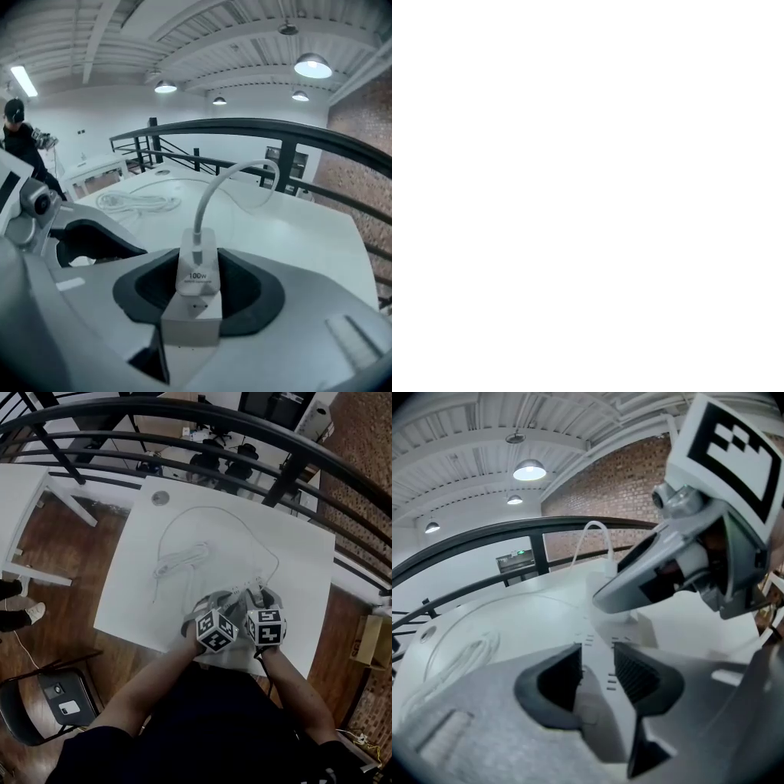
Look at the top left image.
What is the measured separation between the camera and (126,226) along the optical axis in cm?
21.6

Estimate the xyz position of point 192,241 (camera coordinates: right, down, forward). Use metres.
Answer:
(-0.004, 0.044, 0.107)

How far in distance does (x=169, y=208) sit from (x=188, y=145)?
4.876 metres

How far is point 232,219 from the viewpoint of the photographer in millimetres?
229

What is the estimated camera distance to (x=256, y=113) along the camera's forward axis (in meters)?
3.777

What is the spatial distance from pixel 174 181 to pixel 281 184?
44.6cm

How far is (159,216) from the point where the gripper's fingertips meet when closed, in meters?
0.158

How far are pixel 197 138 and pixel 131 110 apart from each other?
2900 millimetres

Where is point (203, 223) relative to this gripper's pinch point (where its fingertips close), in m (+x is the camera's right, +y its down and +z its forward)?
(0.017, 0.006, 0.114)

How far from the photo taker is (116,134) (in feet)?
9.707

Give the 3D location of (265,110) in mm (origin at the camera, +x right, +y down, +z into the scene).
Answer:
(2756, -3457, 3490)

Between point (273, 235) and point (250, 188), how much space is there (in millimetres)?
197

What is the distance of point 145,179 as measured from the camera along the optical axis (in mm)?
443

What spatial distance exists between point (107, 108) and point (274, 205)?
4.395 metres

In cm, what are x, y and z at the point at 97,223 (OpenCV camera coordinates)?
(-10.4, 3.0, 10.0)

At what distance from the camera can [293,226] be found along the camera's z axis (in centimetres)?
19.4

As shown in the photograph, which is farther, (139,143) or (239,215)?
(139,143)

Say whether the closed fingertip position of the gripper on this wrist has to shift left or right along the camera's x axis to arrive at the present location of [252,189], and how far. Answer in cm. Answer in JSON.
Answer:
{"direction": "right", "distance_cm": 18.0}

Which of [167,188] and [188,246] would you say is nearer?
[188,246]

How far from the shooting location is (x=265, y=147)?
3965 millimetres

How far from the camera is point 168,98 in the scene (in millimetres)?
3511

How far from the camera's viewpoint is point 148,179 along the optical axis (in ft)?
1.435

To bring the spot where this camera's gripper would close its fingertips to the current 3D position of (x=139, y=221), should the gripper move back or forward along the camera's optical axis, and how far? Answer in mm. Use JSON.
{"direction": "forward", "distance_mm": 123}

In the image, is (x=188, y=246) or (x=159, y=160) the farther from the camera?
(x=159, y=160)

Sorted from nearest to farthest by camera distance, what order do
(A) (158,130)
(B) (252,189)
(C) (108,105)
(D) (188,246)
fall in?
(D) (188,246), (B) (252,189), (A) (158,130), (C) (108,105)

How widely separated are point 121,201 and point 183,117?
205.22 inches

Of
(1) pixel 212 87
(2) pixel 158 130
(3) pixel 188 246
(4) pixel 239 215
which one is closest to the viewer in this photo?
(3) pixel 188 246
